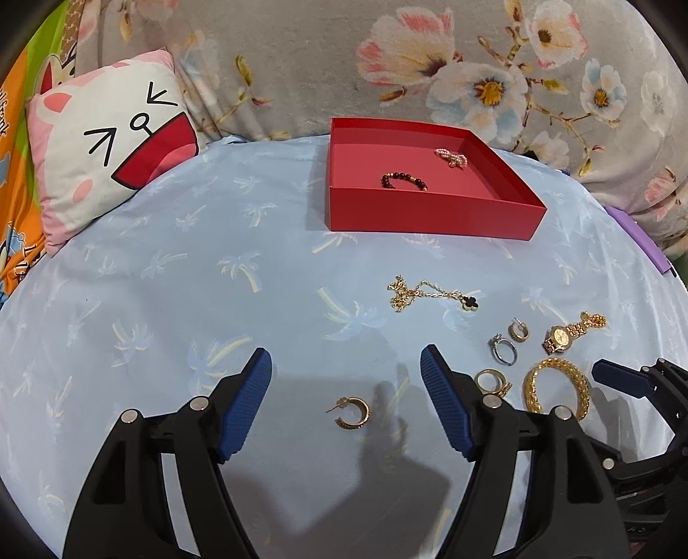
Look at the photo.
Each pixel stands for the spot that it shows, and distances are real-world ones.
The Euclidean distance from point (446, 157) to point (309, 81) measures 29 cm.
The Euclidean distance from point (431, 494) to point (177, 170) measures 51 cm.
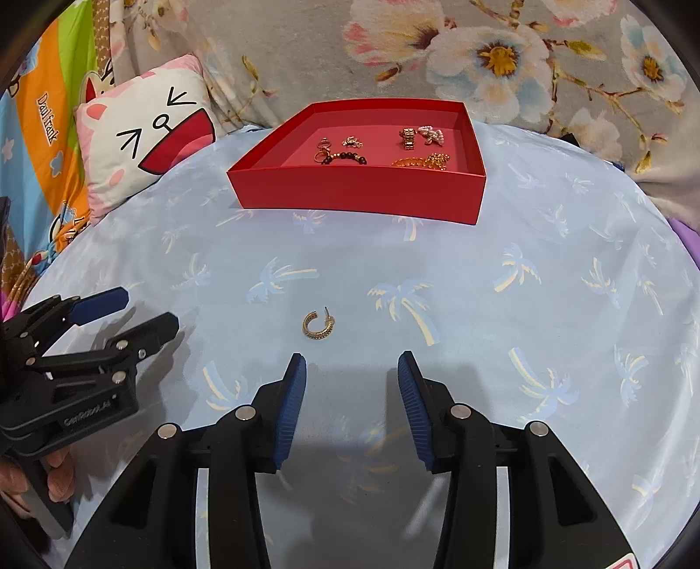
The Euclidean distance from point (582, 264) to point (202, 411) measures 30 cm.
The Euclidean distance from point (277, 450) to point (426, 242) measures 18 cm.
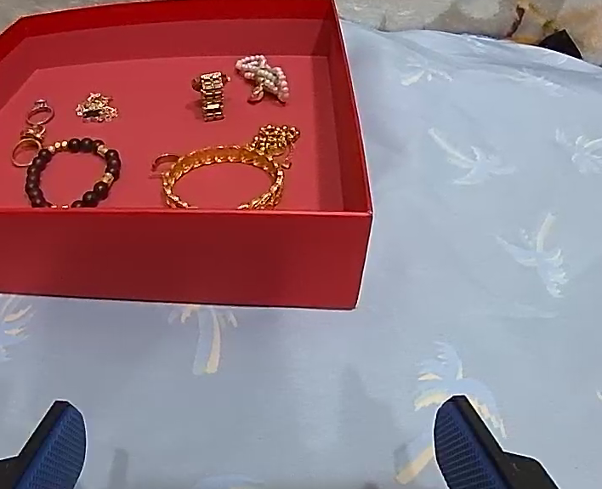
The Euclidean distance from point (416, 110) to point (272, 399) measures 22 cm.
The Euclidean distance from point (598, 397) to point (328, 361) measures 11 cm.
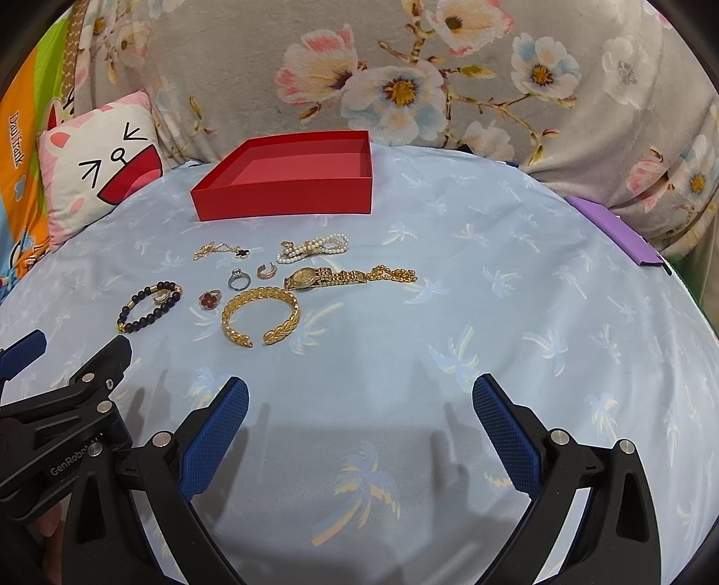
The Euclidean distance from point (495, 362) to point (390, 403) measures 8 cm.
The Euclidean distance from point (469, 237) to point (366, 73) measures 42 cm.
